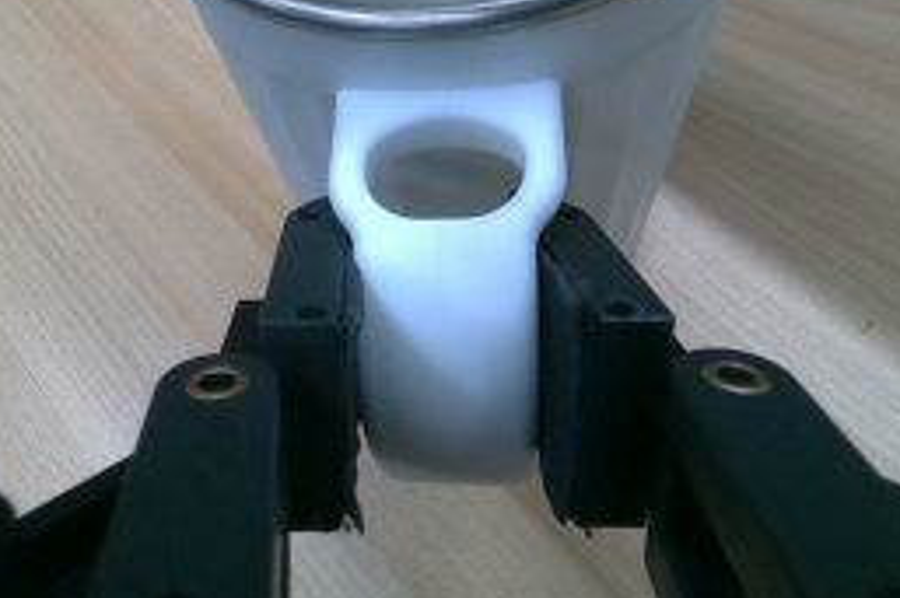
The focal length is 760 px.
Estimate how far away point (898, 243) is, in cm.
16.3
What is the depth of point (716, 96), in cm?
19.0
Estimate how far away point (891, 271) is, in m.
0.16
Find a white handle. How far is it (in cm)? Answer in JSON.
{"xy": [446, 347], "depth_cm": 7.8}
